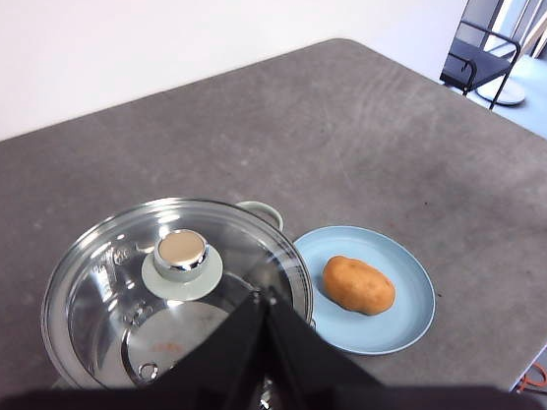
(1) Do you know how wide the oval brown-orange potato located at (358,286) is?
(1) 117 mm
(2) 16 mm
(3) 31 mm
(4) 60 mm
Solution: 4
(2) Roughly how long would you say the oval brown-orange potato located at (358,286) is?
(1) 56 mm
(2) 92 mm
Solution: 2
